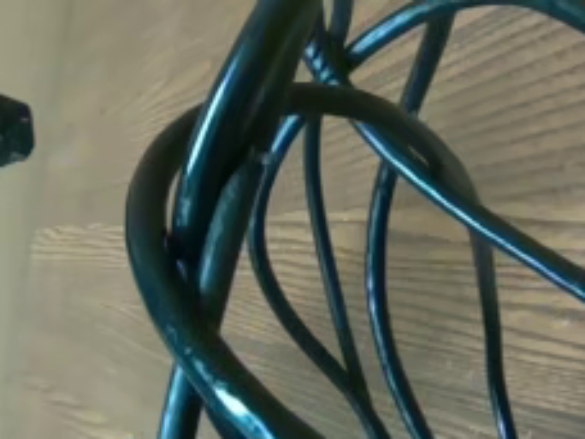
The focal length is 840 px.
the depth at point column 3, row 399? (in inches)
39.0 in
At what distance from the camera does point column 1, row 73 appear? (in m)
1.003 m
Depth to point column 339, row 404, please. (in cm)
40.5 cm
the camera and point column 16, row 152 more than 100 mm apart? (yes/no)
Yes
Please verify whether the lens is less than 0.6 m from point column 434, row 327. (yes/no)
Yes
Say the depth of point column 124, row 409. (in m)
0.644 m
